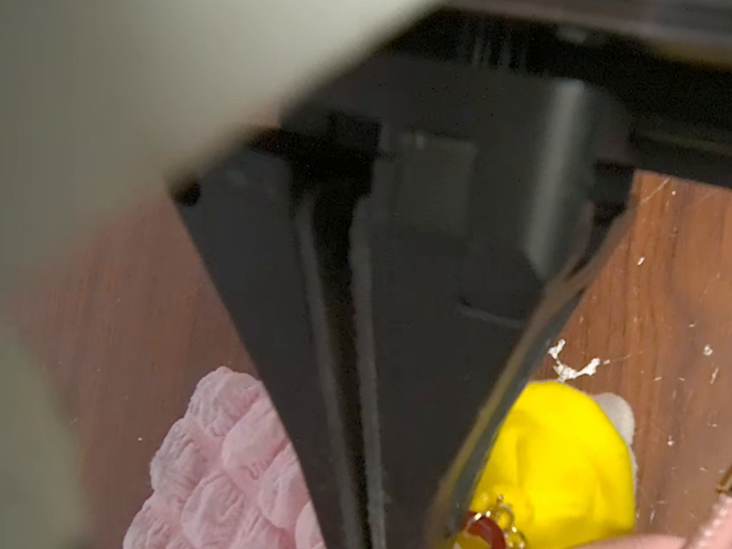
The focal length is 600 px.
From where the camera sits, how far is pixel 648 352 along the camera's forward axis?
21.7 centimetres

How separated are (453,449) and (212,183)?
4.2 centimetres

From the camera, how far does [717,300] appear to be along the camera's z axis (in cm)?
21.3

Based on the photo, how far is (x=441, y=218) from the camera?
60 mm

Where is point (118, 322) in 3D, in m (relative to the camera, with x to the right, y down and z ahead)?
(-0.126, 0.026, 0.329)

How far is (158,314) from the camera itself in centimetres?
32.0

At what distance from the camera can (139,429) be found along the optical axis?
308mm

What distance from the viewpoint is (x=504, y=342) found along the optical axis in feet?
0.20

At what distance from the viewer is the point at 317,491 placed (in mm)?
91

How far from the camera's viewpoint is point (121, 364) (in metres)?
0.32

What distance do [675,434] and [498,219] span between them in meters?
0.19

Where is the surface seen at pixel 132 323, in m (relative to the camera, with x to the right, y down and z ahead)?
(-0.118, 0.027, 0.326)

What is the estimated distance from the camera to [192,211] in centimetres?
8.0

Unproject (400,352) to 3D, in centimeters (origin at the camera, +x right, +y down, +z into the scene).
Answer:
(0.4, 0.9, 6.9)
